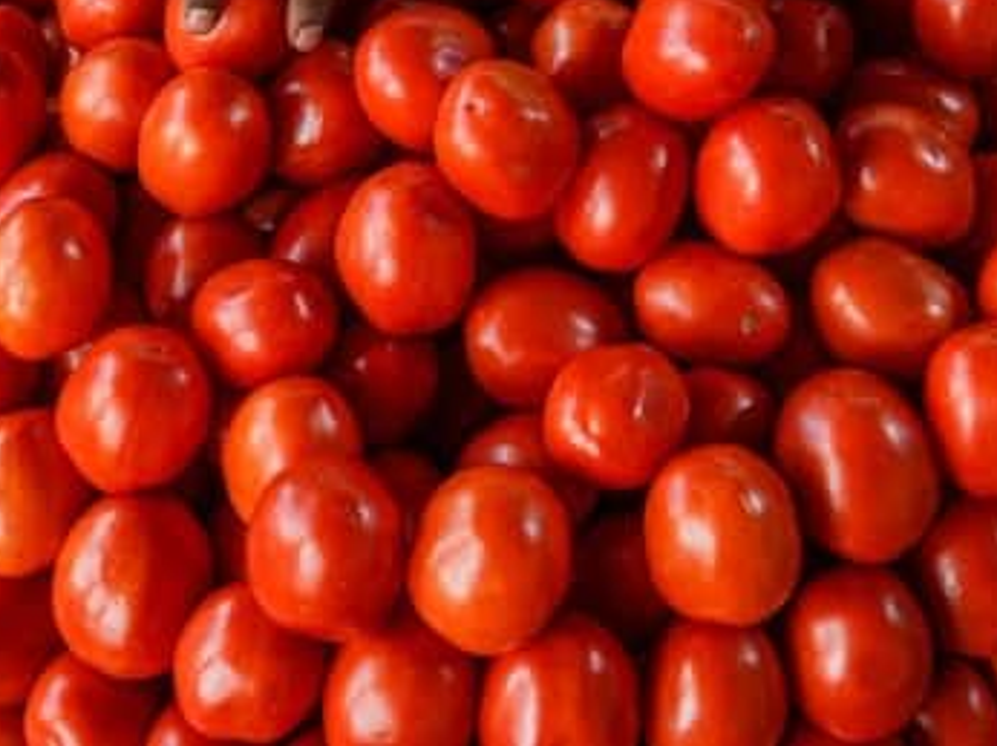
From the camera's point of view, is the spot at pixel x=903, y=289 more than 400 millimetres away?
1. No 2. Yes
2
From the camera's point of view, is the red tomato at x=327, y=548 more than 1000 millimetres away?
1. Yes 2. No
2
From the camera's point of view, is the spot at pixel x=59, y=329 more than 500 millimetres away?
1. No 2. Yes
2
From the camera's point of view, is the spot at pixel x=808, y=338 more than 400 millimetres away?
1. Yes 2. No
1
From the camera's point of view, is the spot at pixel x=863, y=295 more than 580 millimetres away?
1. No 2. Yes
2
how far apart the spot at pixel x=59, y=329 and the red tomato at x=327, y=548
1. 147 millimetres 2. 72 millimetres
1
